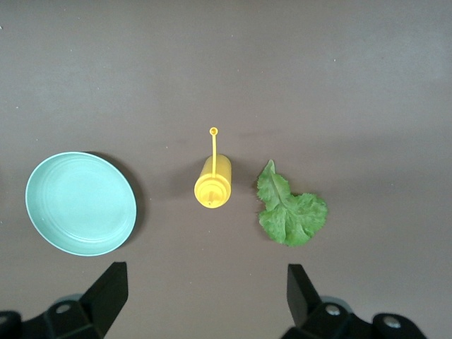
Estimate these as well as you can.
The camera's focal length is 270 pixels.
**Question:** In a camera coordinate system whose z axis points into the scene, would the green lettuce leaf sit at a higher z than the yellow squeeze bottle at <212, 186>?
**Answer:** yes

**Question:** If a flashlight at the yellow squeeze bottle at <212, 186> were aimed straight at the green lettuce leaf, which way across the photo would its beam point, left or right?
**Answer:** right

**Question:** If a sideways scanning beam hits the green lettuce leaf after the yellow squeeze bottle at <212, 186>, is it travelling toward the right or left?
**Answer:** right

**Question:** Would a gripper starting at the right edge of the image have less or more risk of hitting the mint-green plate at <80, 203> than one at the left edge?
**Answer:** less

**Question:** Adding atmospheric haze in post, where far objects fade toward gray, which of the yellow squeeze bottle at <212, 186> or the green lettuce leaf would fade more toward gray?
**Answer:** the green lettuce leaf

